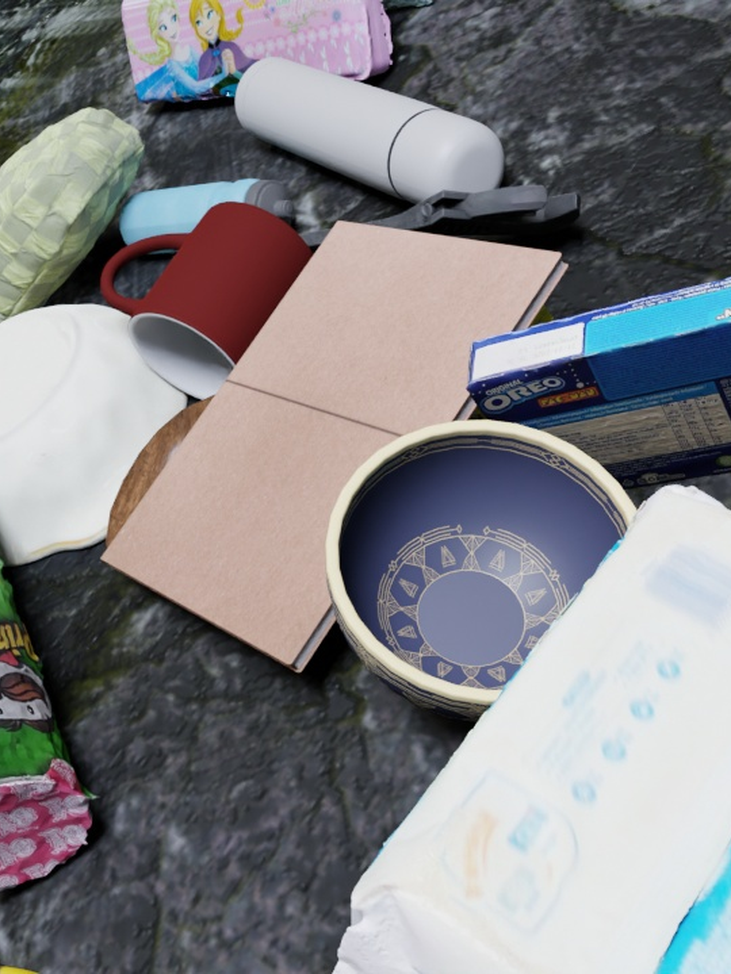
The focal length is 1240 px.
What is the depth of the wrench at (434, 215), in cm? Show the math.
Edges: (303, 233), (573, 225)
Actual size parallel to the image plane ≈ 14.7 cm
Size in pixels = √((573 − 303)² + (233 − 225)²) = 270 px
Depth = focal length × actual size ÷ size in pixels = 1240 × 14.7 ÷ 270 = 67.5 cm
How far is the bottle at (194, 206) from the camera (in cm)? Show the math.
Edges: (117, 221), (290, 196)
Actual size parallel to the image plane ≈ 10.8 cm
Size in pixels = √((290 − 117)² + (221 − 196)²) = 175 px
Depth = focal length × actual size ÷ size in pixels = 1240 × 10.8 ÷ 175 = 76.5 cm
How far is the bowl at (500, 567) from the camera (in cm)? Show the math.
Edges: (551, 434), (367, 667)
Actual size parallel to the image plane ≈ 11.0 cm
Size in pixels = √((551 − 367)² + (667 − 434)²) = 297 px
Depth = focal length × actual size ÷ size in pixels = 1240 × 11.0 ÷ 297 = 45.9 cm
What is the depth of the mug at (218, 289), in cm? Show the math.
Edges: (265, 210), (153, 371)
Actual size parallel to the image plane ≈ 10.6 cm
Size in pixels = √((265 − 153)² + (371 − 210)²) = 196 px
Depth = focal length × actual size ÷ size in pixels = 1240 × 10.6 ÷ 196 = 67.1 cm
